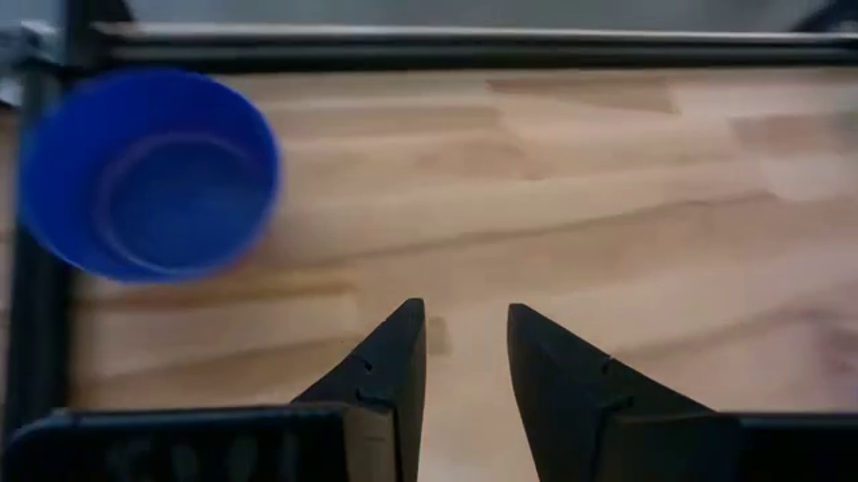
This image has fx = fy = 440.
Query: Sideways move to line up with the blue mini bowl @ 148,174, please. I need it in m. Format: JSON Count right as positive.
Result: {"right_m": -0.183}
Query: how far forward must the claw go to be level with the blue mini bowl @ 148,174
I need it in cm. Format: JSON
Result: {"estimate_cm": 16.3}
